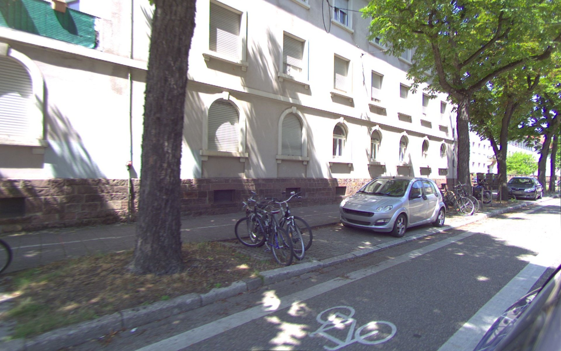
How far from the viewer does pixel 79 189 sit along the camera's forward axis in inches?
271

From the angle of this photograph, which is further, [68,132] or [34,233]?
[68,132]

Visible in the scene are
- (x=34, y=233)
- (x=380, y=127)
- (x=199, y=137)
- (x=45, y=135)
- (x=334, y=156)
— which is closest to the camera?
(x=34, y=233)

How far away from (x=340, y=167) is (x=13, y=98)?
37.1 ft

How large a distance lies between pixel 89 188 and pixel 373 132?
42.7 ft

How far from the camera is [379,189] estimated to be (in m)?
9.12

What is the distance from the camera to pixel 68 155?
680 cm

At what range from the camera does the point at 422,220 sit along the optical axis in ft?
26.0

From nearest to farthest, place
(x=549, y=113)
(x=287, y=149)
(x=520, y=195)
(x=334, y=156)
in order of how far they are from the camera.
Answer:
(x=287, y=149) → (x=334, y=156) → (x=520, y=195) → (x=549, y=113)

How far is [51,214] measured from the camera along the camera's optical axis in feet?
21.5

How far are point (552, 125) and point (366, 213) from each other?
25.8 m

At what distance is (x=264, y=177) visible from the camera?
10.5m

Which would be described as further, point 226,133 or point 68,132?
point 226,133

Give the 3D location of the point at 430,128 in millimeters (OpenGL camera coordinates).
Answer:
(10390, 2818, -19638)

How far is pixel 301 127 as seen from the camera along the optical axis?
11.8m

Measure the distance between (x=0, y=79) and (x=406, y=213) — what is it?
379 inches

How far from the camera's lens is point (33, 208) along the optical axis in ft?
20.8

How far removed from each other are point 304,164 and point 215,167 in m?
3.99

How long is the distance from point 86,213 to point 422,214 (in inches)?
338

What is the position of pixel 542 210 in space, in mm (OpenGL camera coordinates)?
(11750, -1633, -12833)

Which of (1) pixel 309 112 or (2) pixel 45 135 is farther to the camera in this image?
(1) pixel 309 112

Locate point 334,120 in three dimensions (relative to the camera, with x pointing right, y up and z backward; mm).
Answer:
(2613, 2246, -13015)

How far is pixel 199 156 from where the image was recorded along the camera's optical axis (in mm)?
8899
